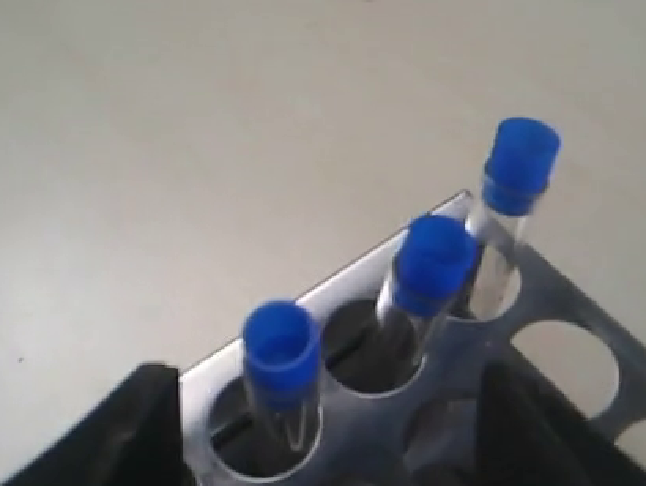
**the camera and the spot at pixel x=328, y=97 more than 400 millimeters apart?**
no

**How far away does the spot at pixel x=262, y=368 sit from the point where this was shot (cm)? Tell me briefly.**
The distance from the camera to the spot at pixel x=262, y=368 is 11.6 centimeters.

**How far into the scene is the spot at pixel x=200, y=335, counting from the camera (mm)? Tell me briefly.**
From where the picture was taken, the spot at pixel x=200, y=335 is about 263 millimeters away.

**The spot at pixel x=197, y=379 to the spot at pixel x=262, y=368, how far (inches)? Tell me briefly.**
Straight-line distance, the spot at pixel x=197, y=379 to the spot at pixel x=262, y=368: 1.7 inches.

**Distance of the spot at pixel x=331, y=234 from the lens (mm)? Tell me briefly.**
Seen from the camera, the spot at pixel x=331, y=234 lies at a depth of 285 millimeters.

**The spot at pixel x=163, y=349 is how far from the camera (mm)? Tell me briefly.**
Looking through the camera, the spot at pixel x=163, y=349 is about 261 millimeters away.

